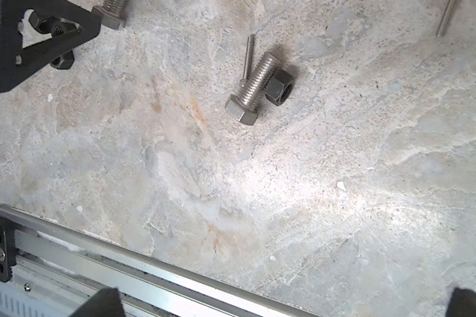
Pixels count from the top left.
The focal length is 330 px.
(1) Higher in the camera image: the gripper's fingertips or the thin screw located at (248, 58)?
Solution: The thin screw located at (248, 58).
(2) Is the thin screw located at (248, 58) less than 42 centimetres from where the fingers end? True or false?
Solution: True.
